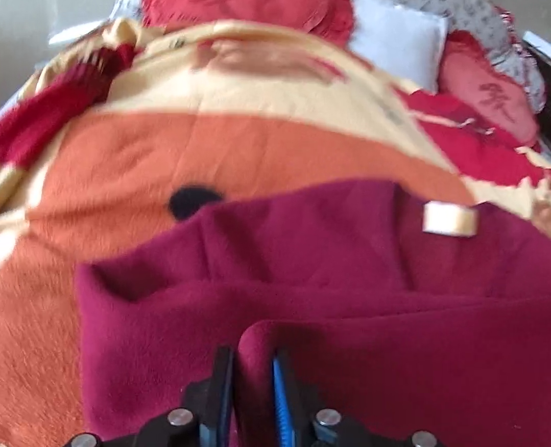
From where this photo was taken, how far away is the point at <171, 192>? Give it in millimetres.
176 mm

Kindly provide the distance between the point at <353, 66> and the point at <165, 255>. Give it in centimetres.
33.3 cm

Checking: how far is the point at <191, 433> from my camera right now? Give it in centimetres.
6.4 cm

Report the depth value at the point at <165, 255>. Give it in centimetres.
15.7 cm

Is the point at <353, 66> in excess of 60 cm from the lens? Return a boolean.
False

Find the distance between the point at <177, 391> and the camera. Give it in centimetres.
10.9 cm

